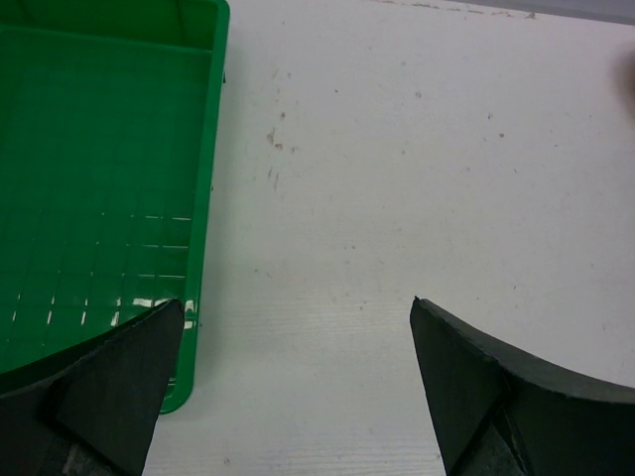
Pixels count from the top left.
From where the picture was taken, the tray located at column 99, row 178 is about 350 millimeters away.
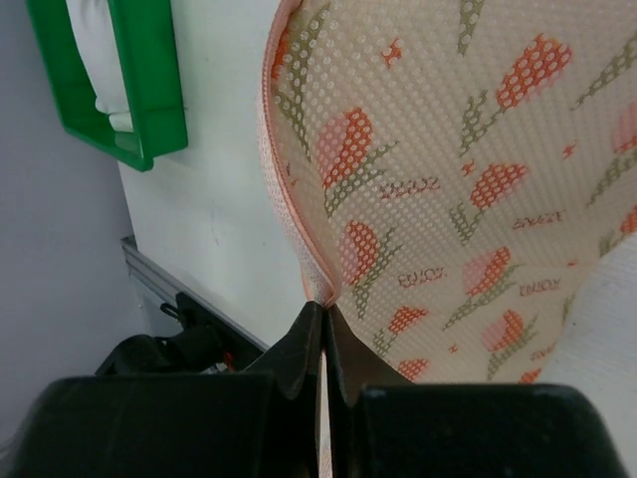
From where the picture was taken, the laundry bag located at column 448, row 148 is about 149 millimeters away.
